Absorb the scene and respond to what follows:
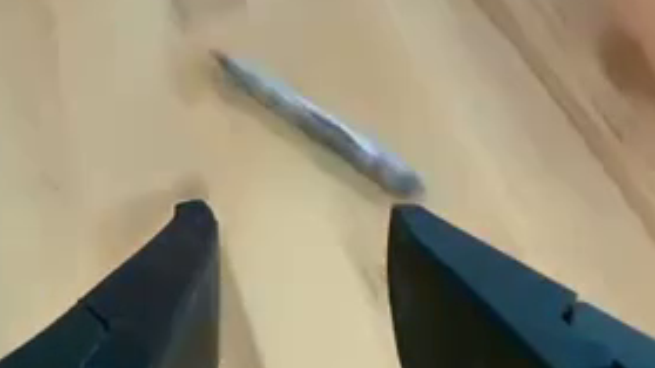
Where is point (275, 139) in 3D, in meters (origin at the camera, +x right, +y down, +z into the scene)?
(-0.019, -0.017, 0.278)

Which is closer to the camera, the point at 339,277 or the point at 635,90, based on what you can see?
the point at 339,277

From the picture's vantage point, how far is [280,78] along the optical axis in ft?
0.950

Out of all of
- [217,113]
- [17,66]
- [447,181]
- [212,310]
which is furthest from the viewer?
[17,66]

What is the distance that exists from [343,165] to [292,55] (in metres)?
0.054

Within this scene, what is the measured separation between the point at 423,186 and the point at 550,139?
46 mm

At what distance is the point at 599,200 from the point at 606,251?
0.058 ft

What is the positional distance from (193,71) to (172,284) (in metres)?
0.229

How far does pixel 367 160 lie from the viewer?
264 mm

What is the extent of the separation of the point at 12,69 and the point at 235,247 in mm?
131

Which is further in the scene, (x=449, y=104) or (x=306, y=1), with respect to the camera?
(x=306, y=1)

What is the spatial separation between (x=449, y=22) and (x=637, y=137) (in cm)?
7.8

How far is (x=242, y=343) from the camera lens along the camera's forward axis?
244 millimetres

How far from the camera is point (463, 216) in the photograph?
25.7cm

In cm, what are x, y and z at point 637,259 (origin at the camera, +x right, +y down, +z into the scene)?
(9.3, 2.2, 24.6)

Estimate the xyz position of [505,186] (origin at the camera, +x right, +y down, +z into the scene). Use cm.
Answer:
(5.8, 0.0, 26.1)

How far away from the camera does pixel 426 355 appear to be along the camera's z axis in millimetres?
92

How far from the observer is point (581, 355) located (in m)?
0.068

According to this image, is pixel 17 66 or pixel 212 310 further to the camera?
pixel 17 66

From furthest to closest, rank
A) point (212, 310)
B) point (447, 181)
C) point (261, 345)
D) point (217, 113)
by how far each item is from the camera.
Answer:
point (217, 113) → point (447, 181) → point (261, 345) → point (212, 310)

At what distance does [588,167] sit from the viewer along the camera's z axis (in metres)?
0.261

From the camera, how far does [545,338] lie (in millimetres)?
71

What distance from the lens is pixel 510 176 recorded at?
0.861 ft
